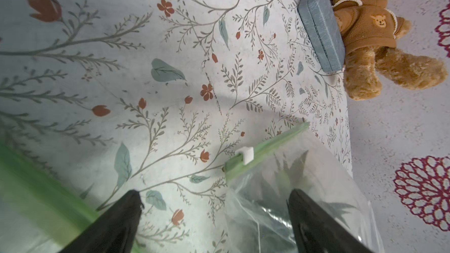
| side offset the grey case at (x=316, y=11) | 7 in right |
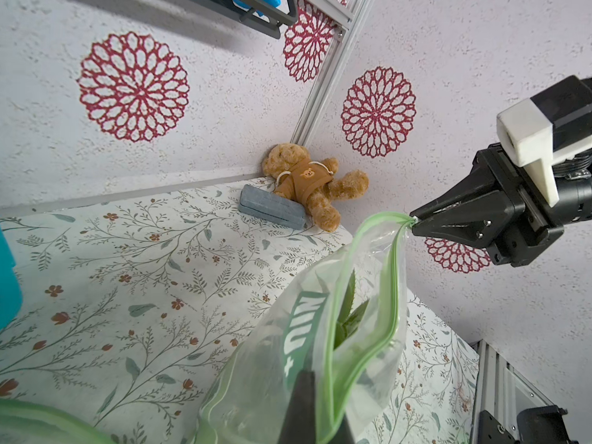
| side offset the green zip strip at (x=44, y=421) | 10 in left |
